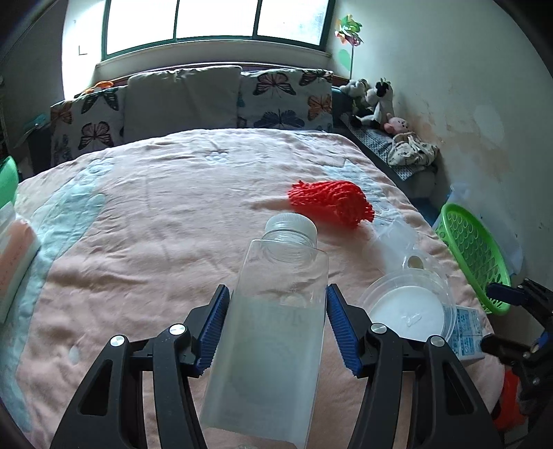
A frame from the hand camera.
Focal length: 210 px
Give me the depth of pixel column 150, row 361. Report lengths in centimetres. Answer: 6.2
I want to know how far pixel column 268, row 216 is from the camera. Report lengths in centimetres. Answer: 25.8
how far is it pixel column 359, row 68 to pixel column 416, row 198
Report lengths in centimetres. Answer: 106.7
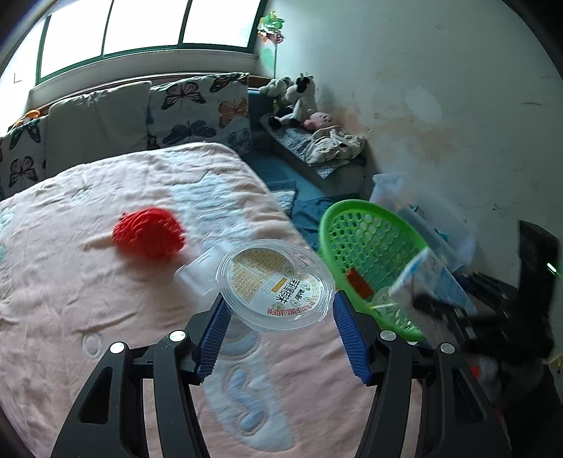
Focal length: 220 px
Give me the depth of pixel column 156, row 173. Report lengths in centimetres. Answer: 33.6
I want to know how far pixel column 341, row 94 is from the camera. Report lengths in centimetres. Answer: 97.0
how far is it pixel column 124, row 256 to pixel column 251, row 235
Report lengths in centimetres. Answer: 16.5
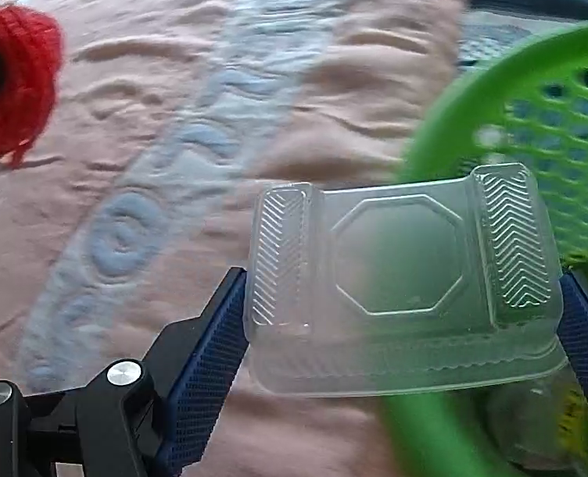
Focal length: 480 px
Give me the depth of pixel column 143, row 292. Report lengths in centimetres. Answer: 21.3
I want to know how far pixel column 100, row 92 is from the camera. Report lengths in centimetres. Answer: 31.8
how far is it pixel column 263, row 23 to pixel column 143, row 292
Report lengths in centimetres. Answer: 19.9
